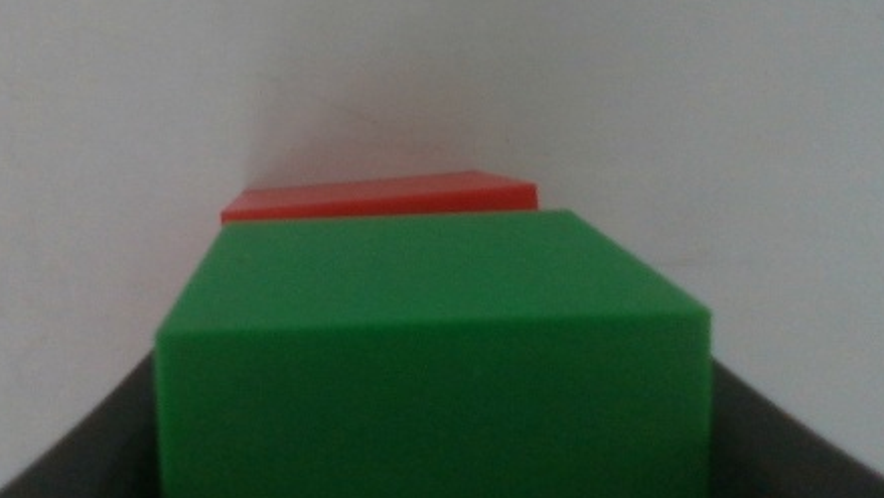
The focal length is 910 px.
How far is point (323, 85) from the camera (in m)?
0.189
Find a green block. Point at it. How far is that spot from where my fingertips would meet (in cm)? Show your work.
Where the fingertips would meet: pixel (435, 387), depth ≈ 11.9 cm
Green block: pixel (435, 361), depth ≈ 8.6 cm
Ahead = object depth - fingertip depth = 8.6 - 11.9 = -3.3 cm
Right of the fingertips ≈ -0.1 cm
Down from the fingertips ≈ -1.0 cm
Straight-line distance = √(ahead² + right² + down²) = √((-3.3)² + (-0.1)² + (-1.0)²) = 3.4 cm
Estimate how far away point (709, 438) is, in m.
0.088
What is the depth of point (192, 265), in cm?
18.8
